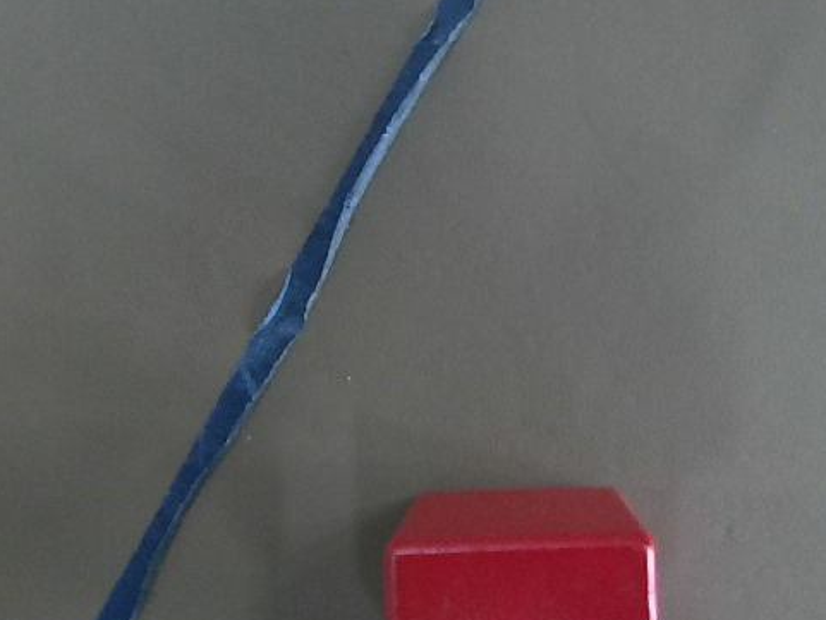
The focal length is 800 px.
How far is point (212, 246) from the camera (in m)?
0.202
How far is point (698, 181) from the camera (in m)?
0.199
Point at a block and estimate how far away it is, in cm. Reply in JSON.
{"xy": [519, 591], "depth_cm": 14.8}
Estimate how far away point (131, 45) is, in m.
0.204
